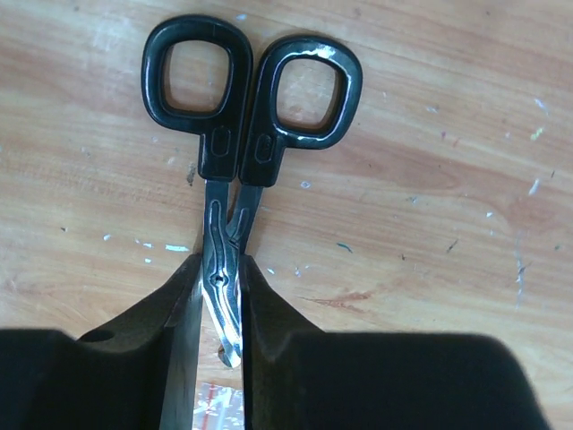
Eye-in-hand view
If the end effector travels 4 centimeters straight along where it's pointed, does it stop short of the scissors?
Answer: Nope.
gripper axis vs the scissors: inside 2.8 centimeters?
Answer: Nope.
